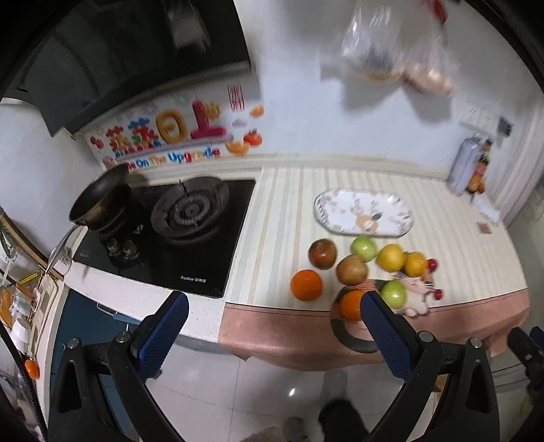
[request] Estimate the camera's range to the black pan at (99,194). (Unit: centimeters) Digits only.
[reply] 63.7
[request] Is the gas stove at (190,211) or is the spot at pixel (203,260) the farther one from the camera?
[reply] gas stove at (190,211)
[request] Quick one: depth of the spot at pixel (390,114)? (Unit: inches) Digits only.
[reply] 19.2
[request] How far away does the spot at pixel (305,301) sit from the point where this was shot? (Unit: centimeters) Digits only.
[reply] 41.2
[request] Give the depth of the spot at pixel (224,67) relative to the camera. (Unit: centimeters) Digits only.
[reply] 37.4
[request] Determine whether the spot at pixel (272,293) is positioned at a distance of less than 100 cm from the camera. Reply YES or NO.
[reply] YES.
